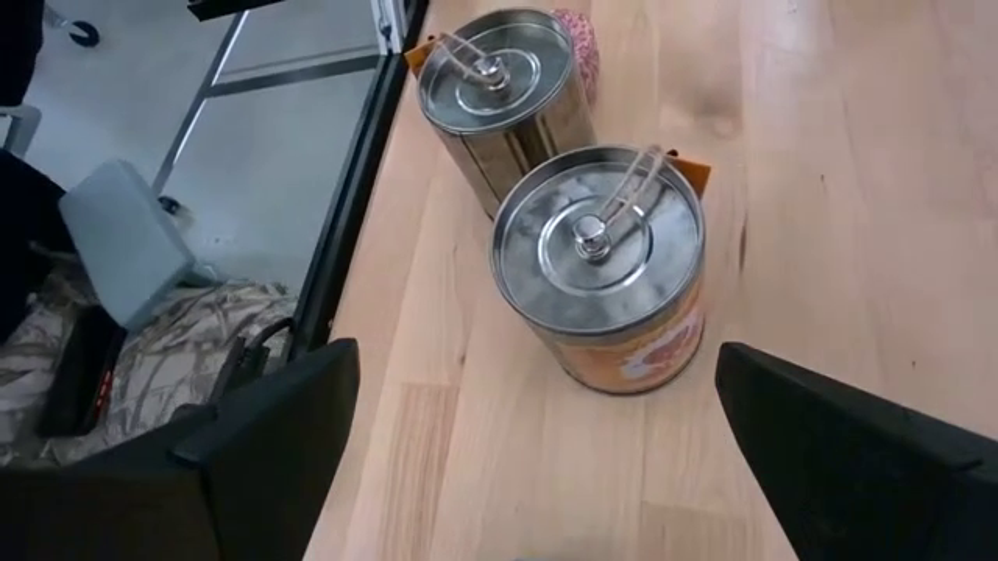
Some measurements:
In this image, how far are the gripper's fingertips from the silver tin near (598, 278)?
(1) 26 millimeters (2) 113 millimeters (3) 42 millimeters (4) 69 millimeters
(4)
